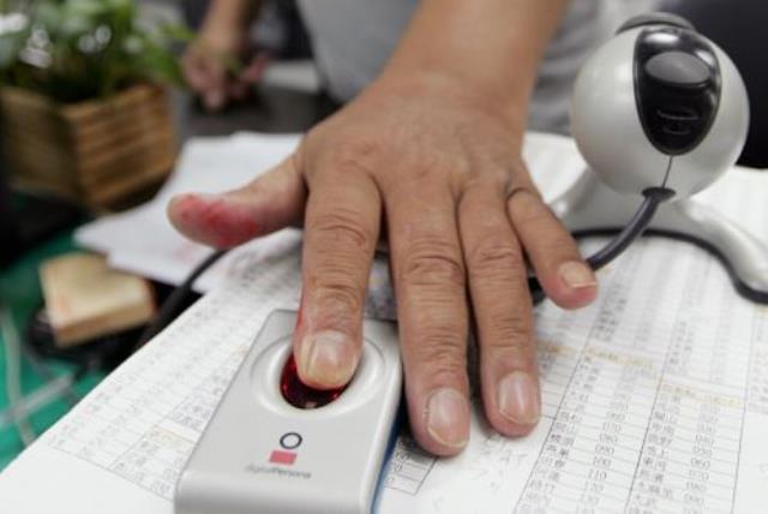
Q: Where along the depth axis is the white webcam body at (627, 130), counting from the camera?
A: 40.7 cm
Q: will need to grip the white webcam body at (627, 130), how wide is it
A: 6.5 cm
